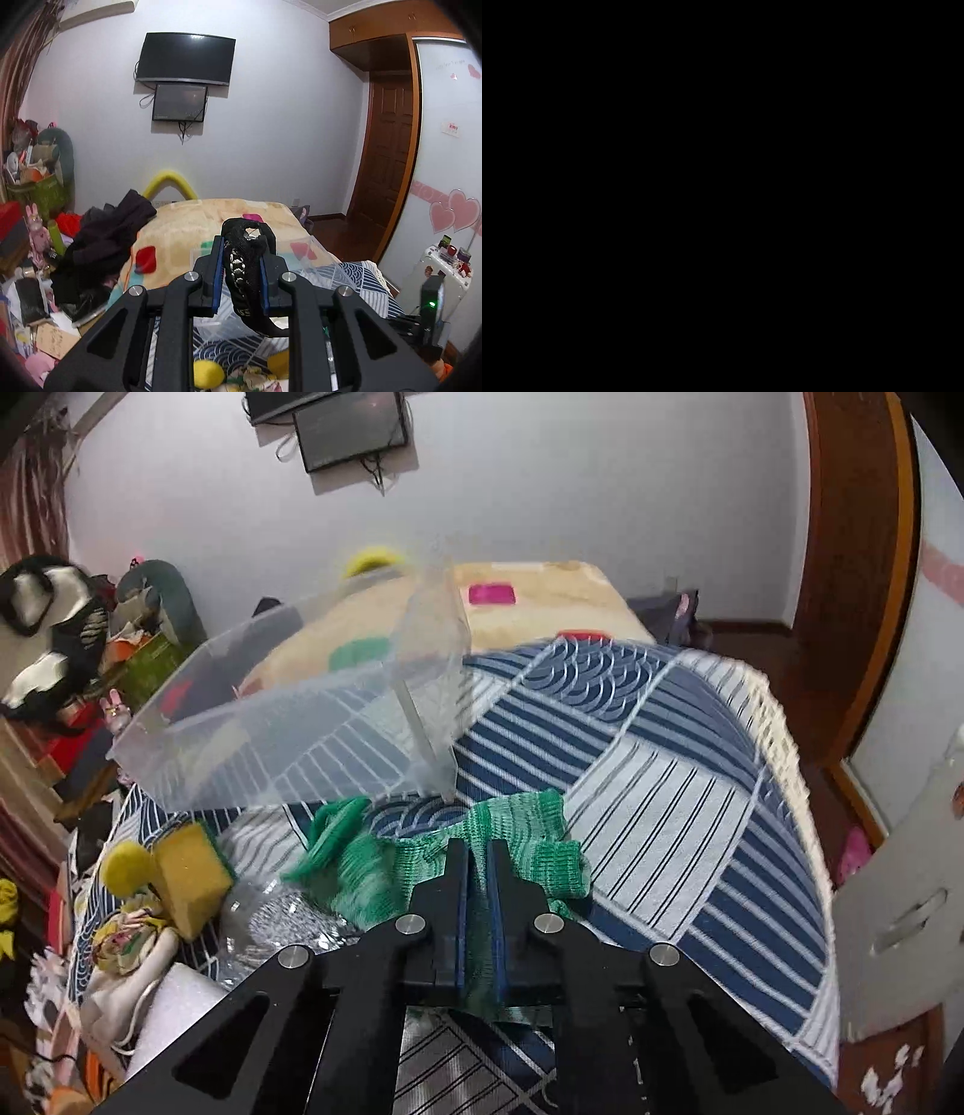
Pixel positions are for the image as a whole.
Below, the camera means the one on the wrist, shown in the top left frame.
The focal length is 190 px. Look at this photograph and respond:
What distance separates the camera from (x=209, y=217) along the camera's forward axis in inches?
28.29

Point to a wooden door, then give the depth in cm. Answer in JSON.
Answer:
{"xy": [389, 151], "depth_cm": 152.7}

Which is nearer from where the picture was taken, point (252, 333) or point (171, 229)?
point (252, 333)

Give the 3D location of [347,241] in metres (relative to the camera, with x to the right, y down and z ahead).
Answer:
(1.188, 0.524, 1.799)

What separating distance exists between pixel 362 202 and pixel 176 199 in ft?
6.899

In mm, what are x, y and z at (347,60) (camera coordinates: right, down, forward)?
(1262, -1590, 1477)

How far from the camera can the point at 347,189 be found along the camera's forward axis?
7.123ft

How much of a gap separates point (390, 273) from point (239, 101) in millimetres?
1847

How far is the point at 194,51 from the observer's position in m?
1.054

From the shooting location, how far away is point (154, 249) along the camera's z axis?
51.7 centimetres

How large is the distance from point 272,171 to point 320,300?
168.9cm

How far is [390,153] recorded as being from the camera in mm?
1517

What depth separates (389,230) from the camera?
1.036 m

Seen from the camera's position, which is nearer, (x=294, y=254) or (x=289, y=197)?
(x=294, y=254)

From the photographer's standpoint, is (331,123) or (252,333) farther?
(331,123)

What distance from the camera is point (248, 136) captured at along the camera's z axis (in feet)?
4.976

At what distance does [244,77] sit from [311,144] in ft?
3.065

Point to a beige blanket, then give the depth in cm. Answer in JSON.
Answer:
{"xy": [211, 217], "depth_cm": 72.4}

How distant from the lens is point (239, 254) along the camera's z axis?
10.5 cm
